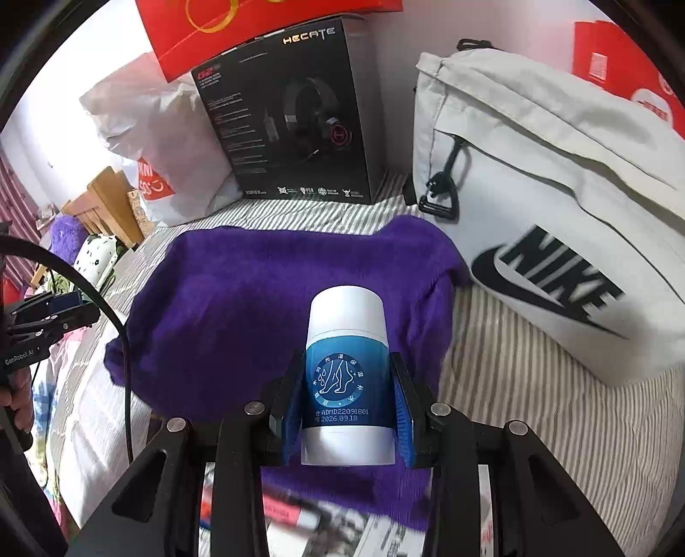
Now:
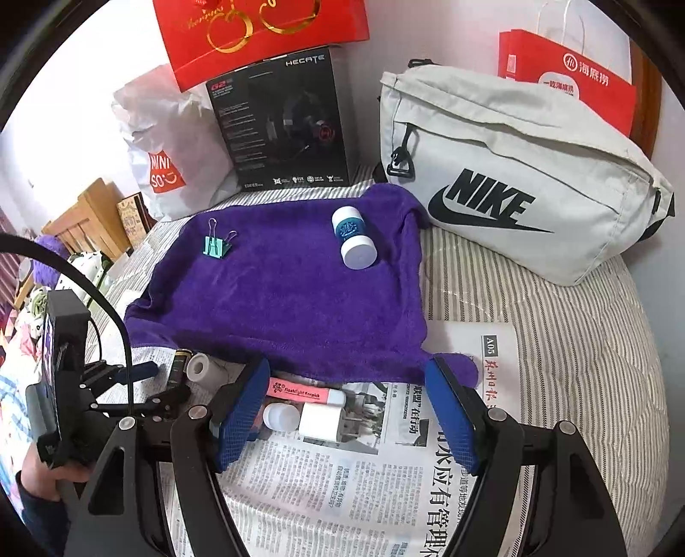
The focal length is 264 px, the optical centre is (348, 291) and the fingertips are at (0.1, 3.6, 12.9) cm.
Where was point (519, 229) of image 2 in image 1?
[590, 325]
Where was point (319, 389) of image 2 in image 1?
[289, 506]
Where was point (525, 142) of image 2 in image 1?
[623, 197]
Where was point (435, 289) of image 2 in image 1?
[460, 391]
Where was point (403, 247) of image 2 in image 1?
[426, 324]
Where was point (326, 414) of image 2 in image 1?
[292, 541]
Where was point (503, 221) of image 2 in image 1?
[572, 311]
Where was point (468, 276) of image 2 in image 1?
[507, 372]
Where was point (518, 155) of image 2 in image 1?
[614, 219]
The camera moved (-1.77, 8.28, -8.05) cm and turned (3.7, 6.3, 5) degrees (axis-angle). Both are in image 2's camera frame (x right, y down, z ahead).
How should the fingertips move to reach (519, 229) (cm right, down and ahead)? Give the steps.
Match in image 1: (590, 325)
Lens distortion: too large to triangulate
Depth ~ 22.8 cm
Right of the camera ~ 17.9 cm
Down from the camera ~ -6.5 cm
From the fingertips = (right, down, depth) - fingertips = (17.9, -6.5, 22.8) - (0.1, 3.6, 12.9) = (17.8, -10.1, 9.9) cm
If I closed now, would that point be between the fingertips? no
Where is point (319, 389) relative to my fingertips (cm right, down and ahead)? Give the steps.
Match in image 1: (289, 506)
Lens distortion: too large to triangulate
Depth ~ 20.0 cm
Right of the camera ~ -2.3 cm
Down from the camera ~ 7.8 cm
From the fingertips = (right, down, depth) - fingertips = (-2.3, 7.8, 20.0) - (0.1, 3.6, 12.9) = (-2.4, 4.2, 7.1) cm
If I closed now, would that point be between the fingertips? no
